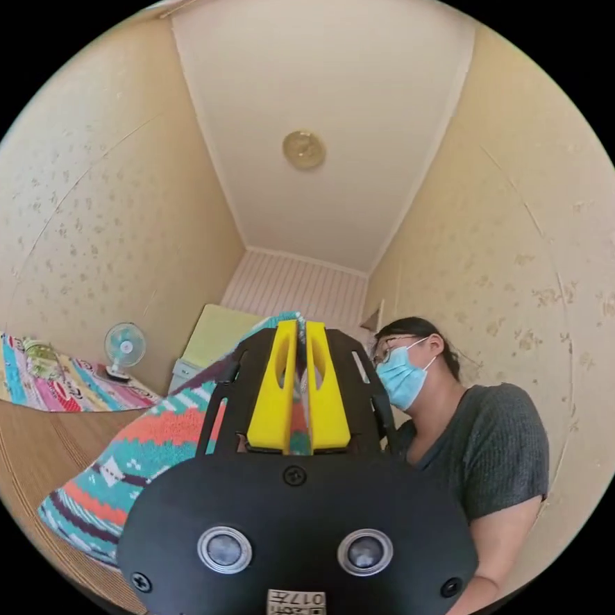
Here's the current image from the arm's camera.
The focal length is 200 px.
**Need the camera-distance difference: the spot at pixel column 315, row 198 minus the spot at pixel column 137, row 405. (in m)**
Roughly 1.47 m

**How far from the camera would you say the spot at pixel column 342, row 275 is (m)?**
Roughly 3.68 m

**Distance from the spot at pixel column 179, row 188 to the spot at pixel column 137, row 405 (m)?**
Roughly 2.21 m

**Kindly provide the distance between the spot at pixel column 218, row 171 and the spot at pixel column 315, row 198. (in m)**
Roughly 1.42 m

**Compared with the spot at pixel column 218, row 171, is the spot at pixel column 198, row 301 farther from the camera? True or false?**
True

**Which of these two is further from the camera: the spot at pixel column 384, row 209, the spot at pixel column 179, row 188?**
The spot at pixel column 384, row 209

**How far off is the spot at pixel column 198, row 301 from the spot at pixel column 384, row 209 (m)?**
Roughly 2.94 m

